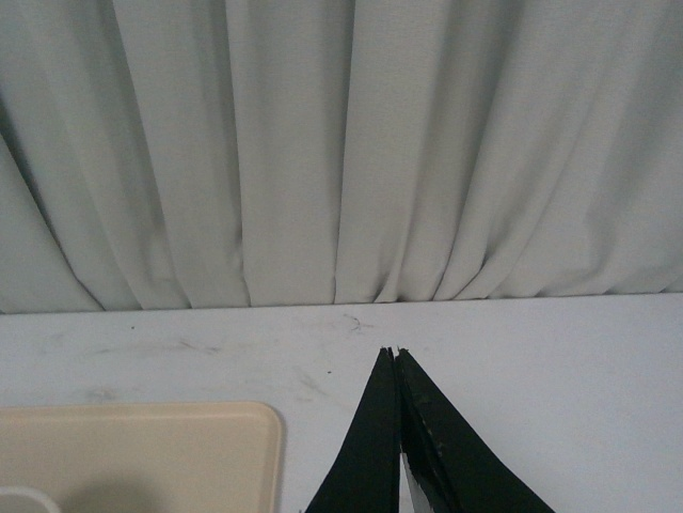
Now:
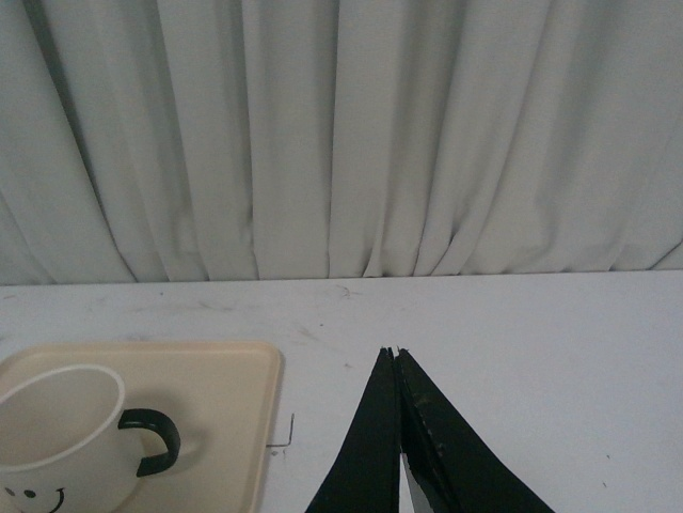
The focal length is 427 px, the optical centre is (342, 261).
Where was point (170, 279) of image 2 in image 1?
[143, 307]
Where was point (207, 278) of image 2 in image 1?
[189, 305]
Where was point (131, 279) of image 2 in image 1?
[96, 307]
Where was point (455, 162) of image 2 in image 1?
[499, 175]
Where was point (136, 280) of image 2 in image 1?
[101, 308]
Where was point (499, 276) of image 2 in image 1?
[534, 300]
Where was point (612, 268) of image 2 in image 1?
[663, 290]
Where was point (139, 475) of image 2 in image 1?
out of view
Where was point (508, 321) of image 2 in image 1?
[553, 363]
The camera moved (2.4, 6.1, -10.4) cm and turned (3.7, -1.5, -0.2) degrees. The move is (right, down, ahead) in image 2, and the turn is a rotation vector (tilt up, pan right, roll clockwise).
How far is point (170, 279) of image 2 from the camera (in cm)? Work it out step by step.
Same point in image 1: (143, 307)
Lens distortion: small
Corrected for the turn = (143, 307) rotated by (-3.7, 1.5, 0.2) degrees = (155, 334)
Parallax in y = 334 − 279 = 55 px
Pixels from centre = 334 − 261 = 73 px
Depth = (focal length × move down − pixels from centre × move ahead) / parallax = (427 × 6.1 − 73 × (-10.4)) / 55 = (2604.7 − (-759.2)) / 55 = 3363.9 / 55 = 61.2 cm
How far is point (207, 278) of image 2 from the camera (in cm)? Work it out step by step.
Same point in image 1: (189, 305)
Lens distortion: small
Corrected for the turn = (189, 305) rotated by (-3.7, 1.5, 0.2) degrees = (200, 332)
Parallax in y = 332 − 278 = 54 px
Pixels from centre = 332 − 261 = 71 px
Depth = (focal length × move down − pixels from centre × move ahead) / parallax = (427 × 6.1 − 71 × (-10.4)) / 54 = (2604.7 − (-738.4)) / 54 = 3343.1 / 54 = 61.9 cm
